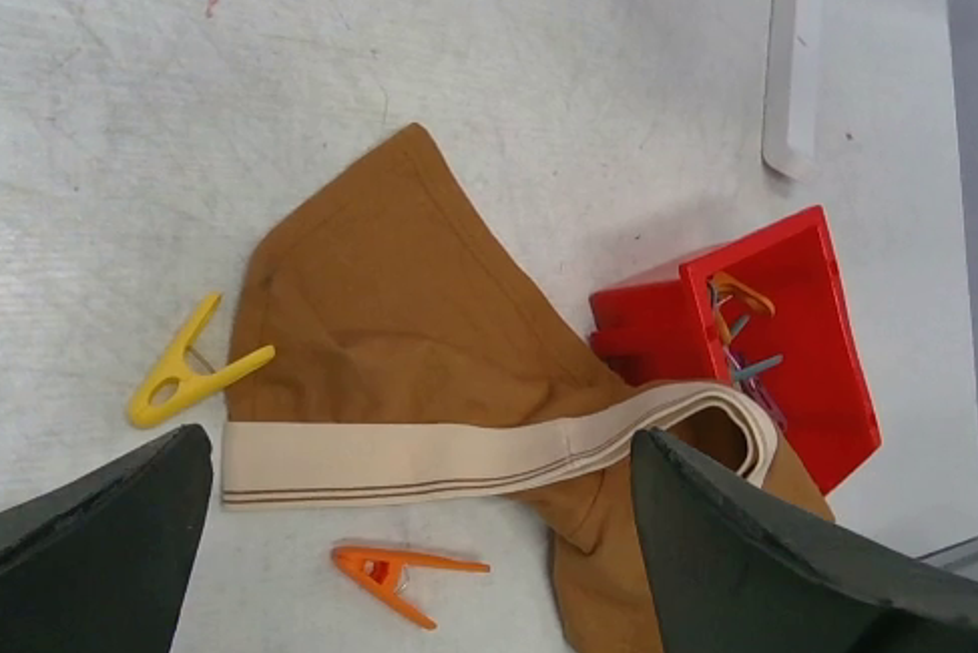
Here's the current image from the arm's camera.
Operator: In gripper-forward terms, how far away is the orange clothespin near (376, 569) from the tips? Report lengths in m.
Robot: 0.065 meters.
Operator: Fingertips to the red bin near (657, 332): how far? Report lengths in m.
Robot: 0.265 meters.
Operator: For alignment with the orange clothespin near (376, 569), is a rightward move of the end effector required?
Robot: No.
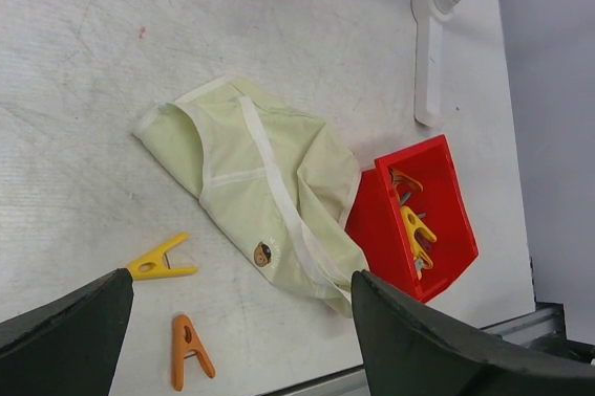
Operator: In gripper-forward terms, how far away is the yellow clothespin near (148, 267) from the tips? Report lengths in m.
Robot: 0.102 meters.
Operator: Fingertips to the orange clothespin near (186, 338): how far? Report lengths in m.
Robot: 0.208 meters.
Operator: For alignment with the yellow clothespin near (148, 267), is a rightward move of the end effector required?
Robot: No.
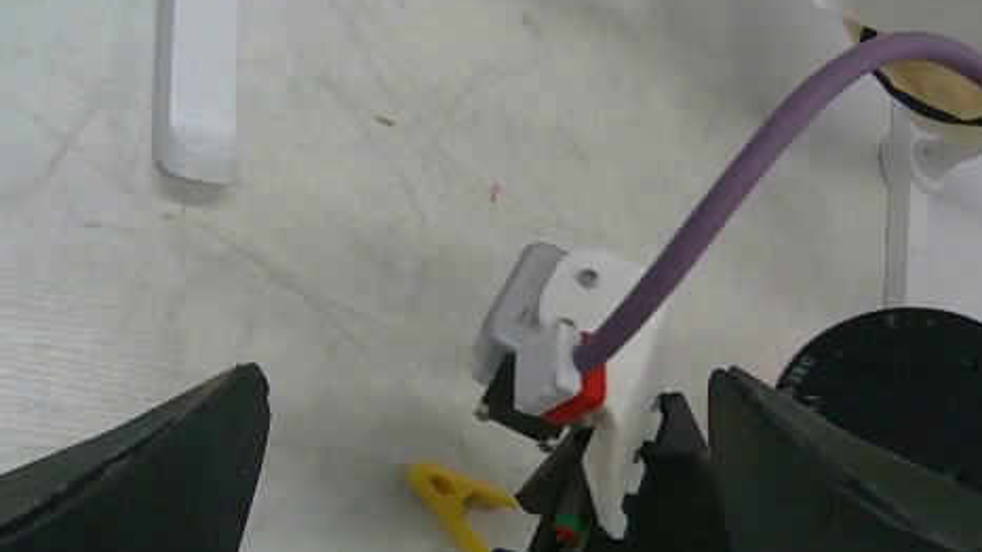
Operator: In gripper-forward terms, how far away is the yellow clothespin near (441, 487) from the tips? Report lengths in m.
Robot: 0.095 meters.
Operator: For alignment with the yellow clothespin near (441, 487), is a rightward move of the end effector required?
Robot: No.
